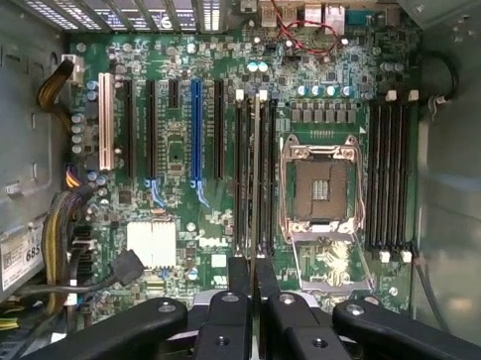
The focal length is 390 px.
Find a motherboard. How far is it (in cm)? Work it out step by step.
Position in the image: (234, 143)
Edges: (66, 170), (414, 160)
Size in pixels = sqrt((414 - 66)^2 + (170 - 160)^2) = 348 px
Actual size: about 31.9 cm
Distance = focal length * actual size / size in pixels = 390 * 31.9 / 348 = 35.8 cm
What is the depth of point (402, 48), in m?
0.36
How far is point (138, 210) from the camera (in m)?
0.37
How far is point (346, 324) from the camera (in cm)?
9.7
